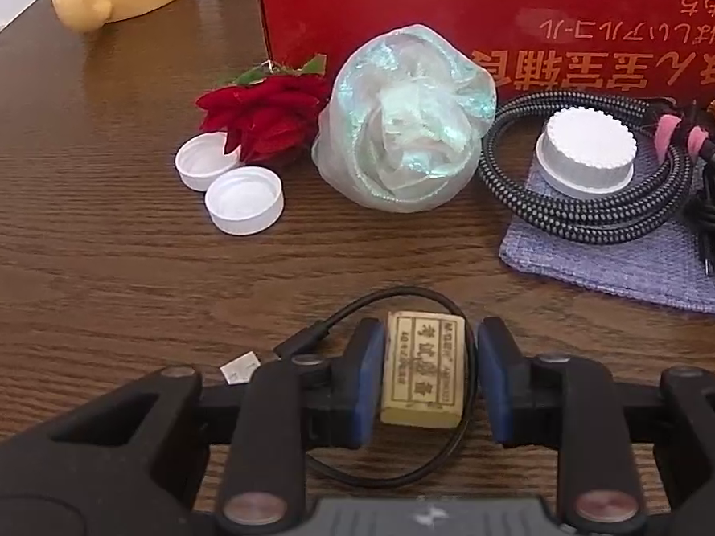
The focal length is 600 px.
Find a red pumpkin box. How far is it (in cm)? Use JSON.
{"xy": [581, 26], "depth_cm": 24.4}
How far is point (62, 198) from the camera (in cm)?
23.3
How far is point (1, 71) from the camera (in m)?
0.330
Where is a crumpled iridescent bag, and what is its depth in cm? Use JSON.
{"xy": [404, 123], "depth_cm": 19.1}
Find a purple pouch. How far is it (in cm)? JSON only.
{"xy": [662, 259], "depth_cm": 20.2}
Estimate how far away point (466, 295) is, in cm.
19.7
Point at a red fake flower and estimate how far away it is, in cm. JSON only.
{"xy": [268, 115], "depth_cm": 22.2}
